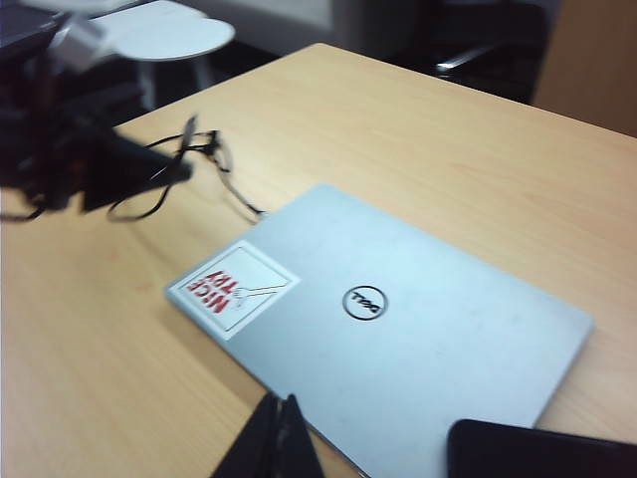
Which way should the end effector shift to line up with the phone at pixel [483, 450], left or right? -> right
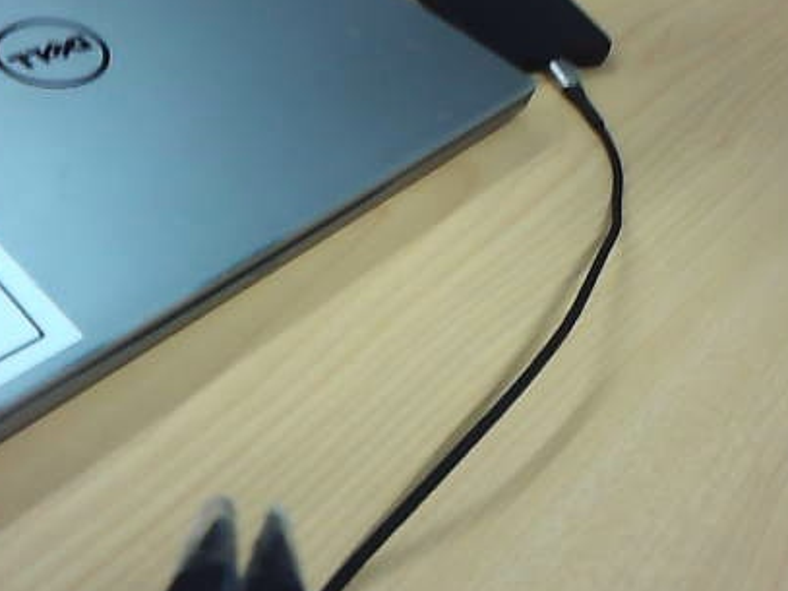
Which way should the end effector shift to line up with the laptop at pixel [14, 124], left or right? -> left
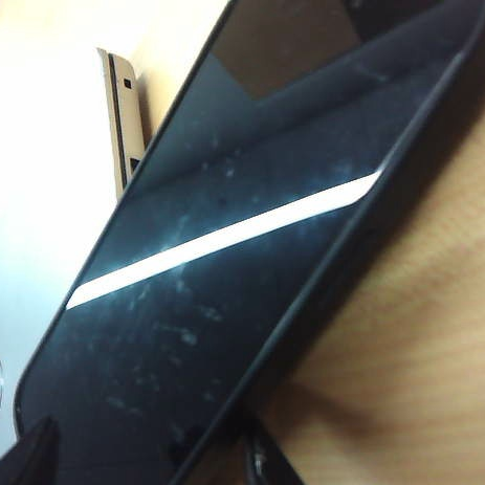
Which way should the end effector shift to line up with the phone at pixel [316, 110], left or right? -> right
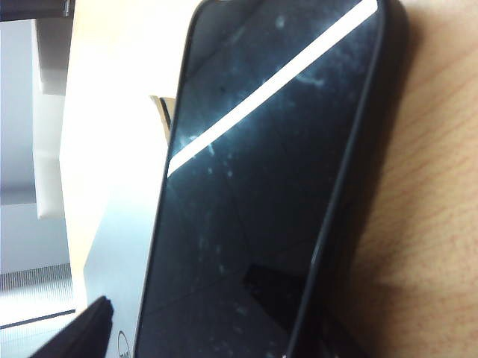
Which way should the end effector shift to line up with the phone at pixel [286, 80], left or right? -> right
